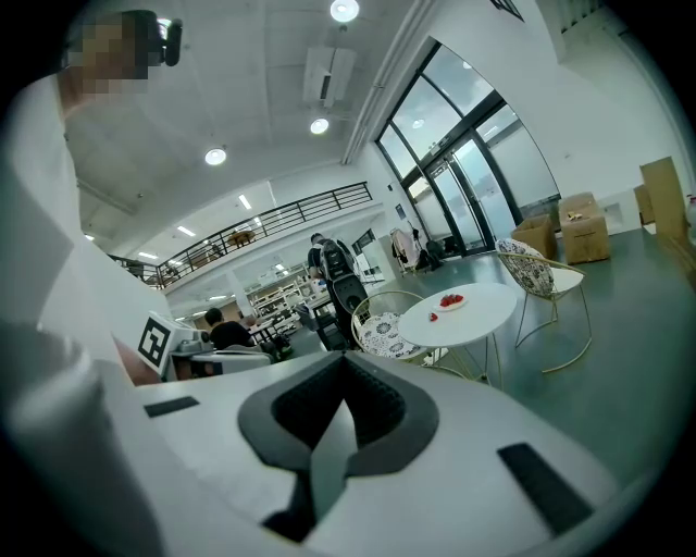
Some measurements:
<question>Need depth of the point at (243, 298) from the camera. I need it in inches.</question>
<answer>Its depth is about 165.1 inches.</answer>
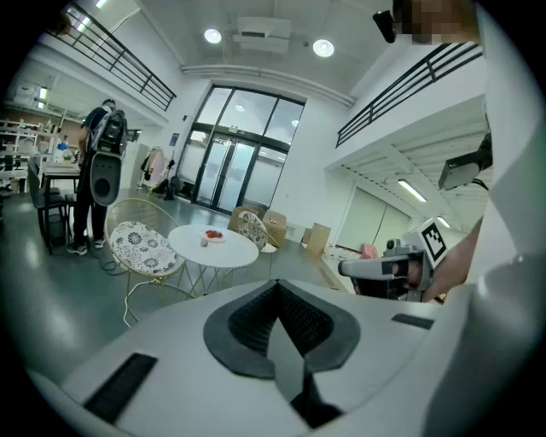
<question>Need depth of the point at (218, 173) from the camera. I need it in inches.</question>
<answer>Its depth is about 150.0 inches.</answer>
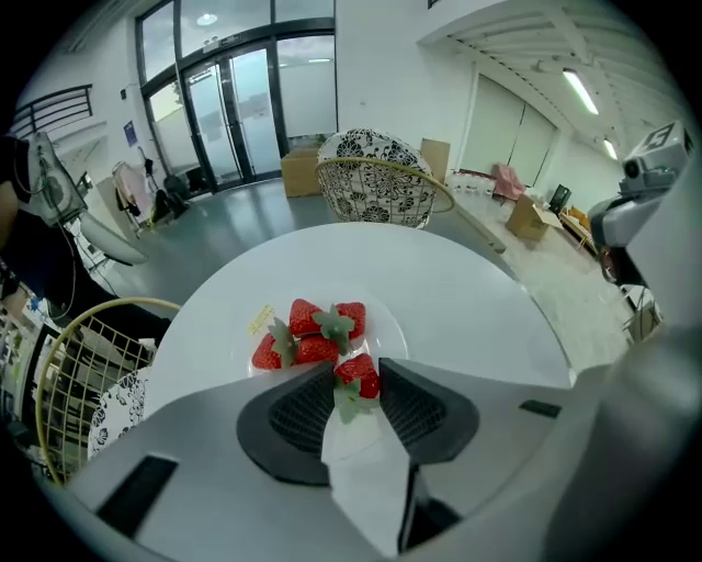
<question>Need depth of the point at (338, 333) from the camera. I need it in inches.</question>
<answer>Its depth is about 4.7 inches.</answer>
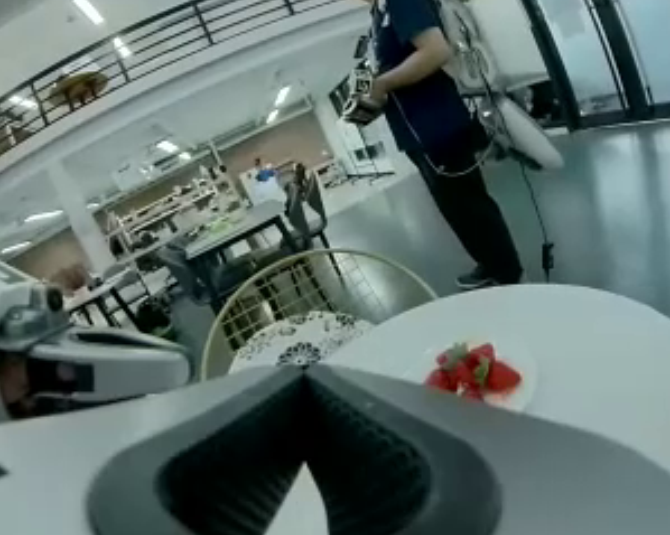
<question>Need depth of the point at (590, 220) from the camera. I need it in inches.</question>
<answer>Its depth is about 73.1 inches.</answer>
